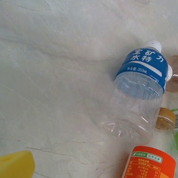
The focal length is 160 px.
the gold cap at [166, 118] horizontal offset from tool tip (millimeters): 75 to the right
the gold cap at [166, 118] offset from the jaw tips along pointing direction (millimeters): 125
